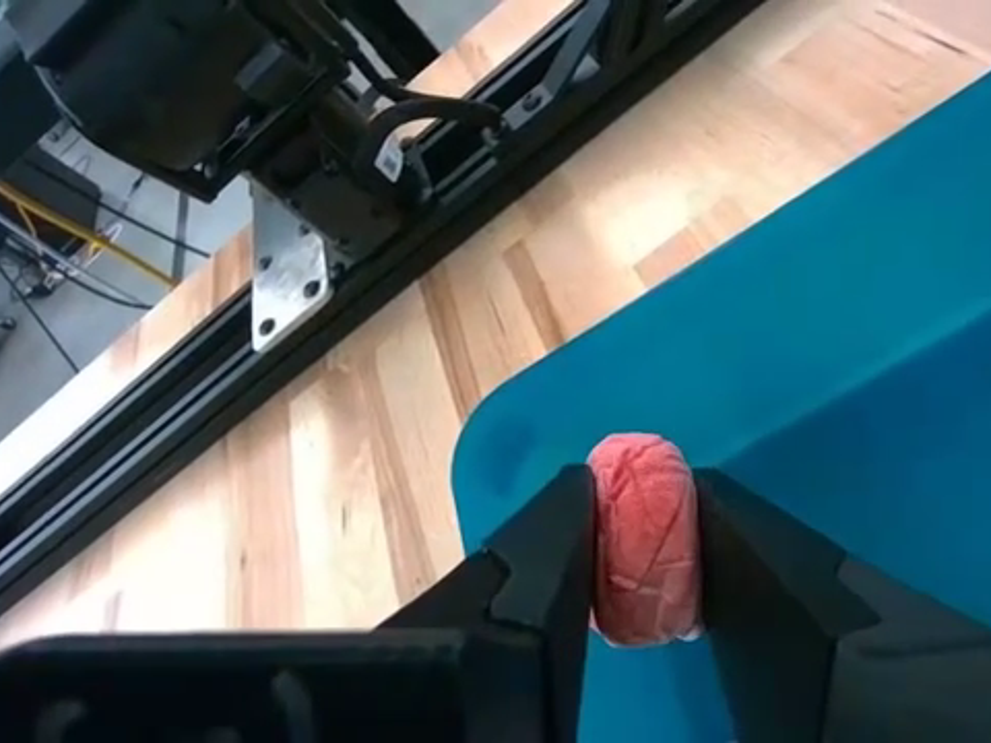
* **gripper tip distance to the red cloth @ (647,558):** 1.8 cm
